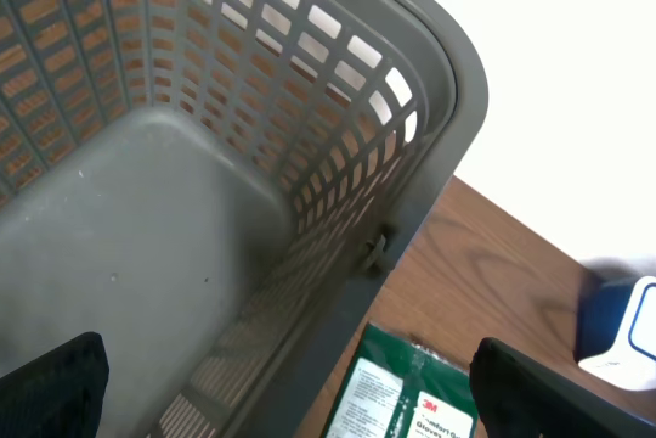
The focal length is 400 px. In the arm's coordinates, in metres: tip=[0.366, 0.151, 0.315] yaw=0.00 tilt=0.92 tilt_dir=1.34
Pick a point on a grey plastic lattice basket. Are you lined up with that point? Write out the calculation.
Grey plastic lattice basket: at (270, 119)
Going straight down, the gripper lands at: (195, 387)
Gap right in the picture ≈ 0.040 m
Gap up in the picture ≈ 0.240 m
Picture right, in the arm's axes = (cos(yaw), sin(yaw)) = (cos(0.00), sin(0.00)) = (1.000, 0.000)
Picture up, in the arm's axes = (-sin(yaw), cos(yaw)) = (0.000, 1.000)
Move = gap right × picture right + gap up × picture up = 0.040 × (1.000, 0.000) + 0.240 × (0.000, 1.000) = (0.040, 0.240) m
Goal = tip + move = (0.366, 0.151) + (0.040, 0.240) = (0.406, 0.391) m
Distance to move = √(0.040² + 0.240²) = 0.243 m
Lined up (within 0.02 m)? 0.243 ≥ 0.02, so no
